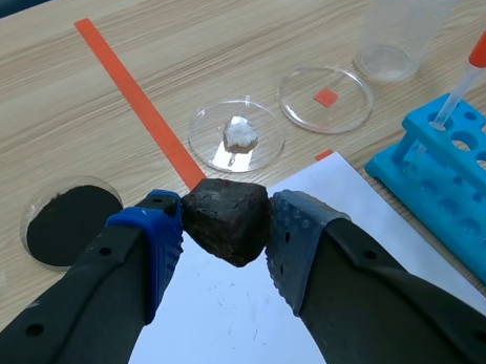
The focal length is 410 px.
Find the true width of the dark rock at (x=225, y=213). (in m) Probably around 0.031 meters.
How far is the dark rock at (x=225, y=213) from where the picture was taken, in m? It's about 0.138 meters away.
